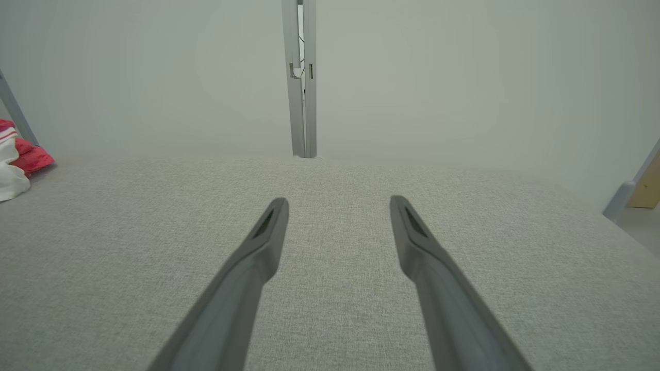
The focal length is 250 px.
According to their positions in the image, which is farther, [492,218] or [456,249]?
[492,218]

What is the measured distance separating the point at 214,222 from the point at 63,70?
91.8 cm

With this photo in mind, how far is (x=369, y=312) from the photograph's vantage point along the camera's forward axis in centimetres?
21.1

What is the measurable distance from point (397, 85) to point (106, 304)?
69.8cm

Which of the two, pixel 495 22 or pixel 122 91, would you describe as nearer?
pixel 495 22

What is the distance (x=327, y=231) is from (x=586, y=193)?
934mm

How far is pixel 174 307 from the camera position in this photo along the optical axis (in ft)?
0.68

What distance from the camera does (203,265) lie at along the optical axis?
0.24 meters

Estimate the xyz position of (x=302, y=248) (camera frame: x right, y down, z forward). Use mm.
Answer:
(-28, 67, 265)

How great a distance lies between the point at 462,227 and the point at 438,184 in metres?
0.11

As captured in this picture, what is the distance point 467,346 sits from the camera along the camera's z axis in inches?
2.23

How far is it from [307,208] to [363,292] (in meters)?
0.13

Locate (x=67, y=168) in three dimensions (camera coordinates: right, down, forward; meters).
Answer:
(-0.457, -0.027, 0.426)

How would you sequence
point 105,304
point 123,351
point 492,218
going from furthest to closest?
point 492,218 → point 105,304 → point 123,351

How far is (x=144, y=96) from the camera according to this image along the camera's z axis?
763mm

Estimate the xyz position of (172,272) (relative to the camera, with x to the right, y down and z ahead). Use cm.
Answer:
(-14.7, 8.4, 23.6)

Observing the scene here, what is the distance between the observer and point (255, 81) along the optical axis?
2.321 ft

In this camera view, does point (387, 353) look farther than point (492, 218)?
No

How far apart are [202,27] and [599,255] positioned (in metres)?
0.89

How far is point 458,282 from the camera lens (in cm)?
6.9

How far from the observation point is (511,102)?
26.17 inches

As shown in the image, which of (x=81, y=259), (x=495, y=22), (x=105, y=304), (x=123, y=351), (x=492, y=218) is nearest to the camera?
(x=123, y=351)

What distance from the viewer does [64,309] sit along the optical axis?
205mm
